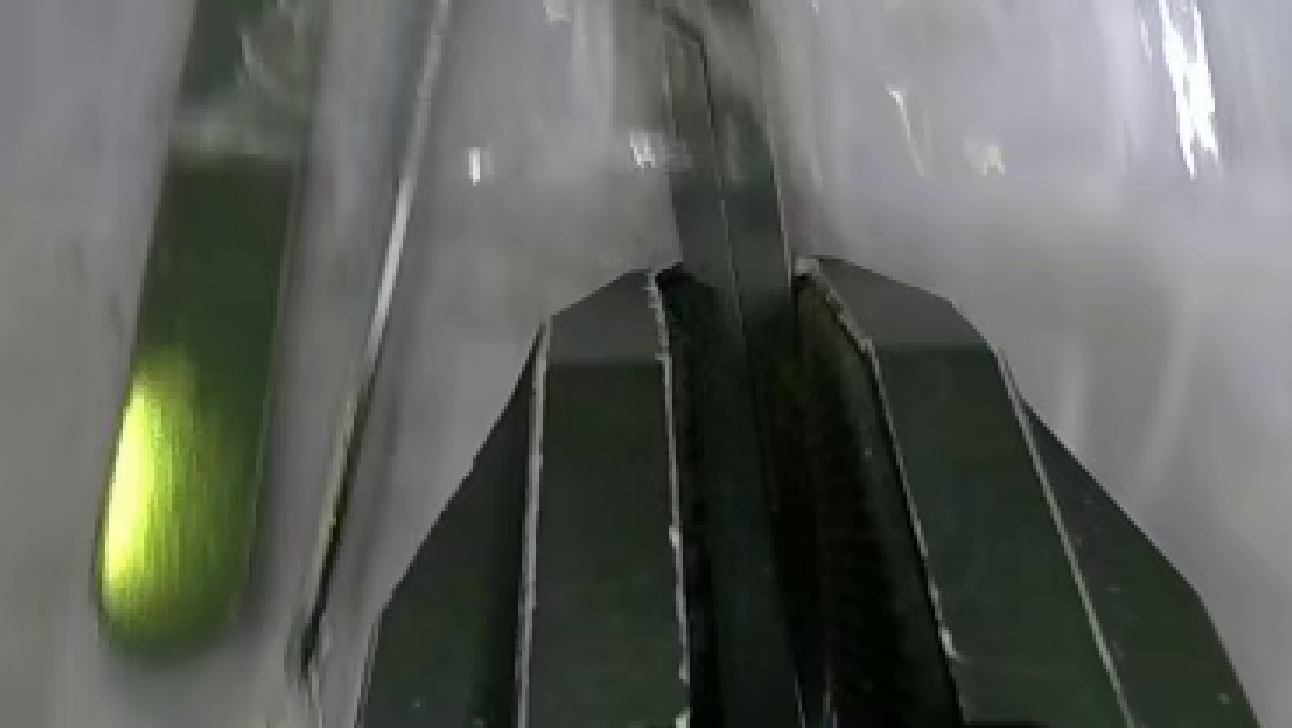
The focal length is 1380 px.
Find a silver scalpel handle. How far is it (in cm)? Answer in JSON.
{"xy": [173, 544], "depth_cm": 10.0}
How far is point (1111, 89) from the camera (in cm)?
11.1
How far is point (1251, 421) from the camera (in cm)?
10.3
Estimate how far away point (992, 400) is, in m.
0.076
